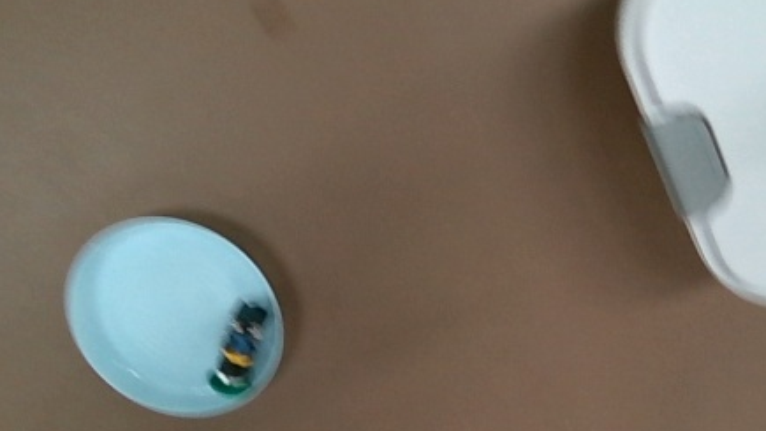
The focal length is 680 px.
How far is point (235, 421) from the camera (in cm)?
64.3
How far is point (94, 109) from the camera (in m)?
0.543
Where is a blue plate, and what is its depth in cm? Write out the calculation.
Pixel: (157, 285)
Endpoints: (93, 237), (254, 397)
Size in the image = √((254 − 93)² + (397 − 237)²) = 227 px
Real size ≈ 19.1 cm
Distance = focal length × real size / size in the image = 680 × 19.1 / 227 = 57.2 cm
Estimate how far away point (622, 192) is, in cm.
55.5
